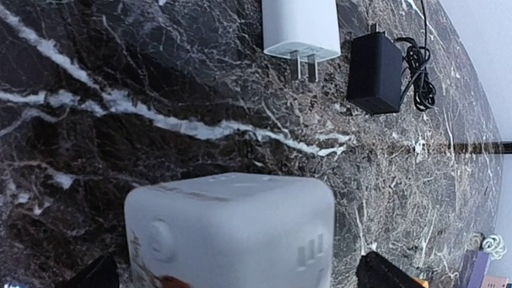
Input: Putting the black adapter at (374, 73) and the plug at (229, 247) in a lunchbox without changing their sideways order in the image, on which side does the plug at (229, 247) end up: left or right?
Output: left
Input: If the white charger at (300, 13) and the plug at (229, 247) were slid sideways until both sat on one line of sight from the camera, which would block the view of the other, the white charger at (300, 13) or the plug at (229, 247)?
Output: the plug
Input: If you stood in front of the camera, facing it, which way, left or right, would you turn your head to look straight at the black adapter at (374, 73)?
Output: left
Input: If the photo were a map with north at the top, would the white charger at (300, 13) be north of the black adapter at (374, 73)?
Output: yes
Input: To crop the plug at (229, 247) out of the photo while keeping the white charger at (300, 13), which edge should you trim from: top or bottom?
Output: bottom
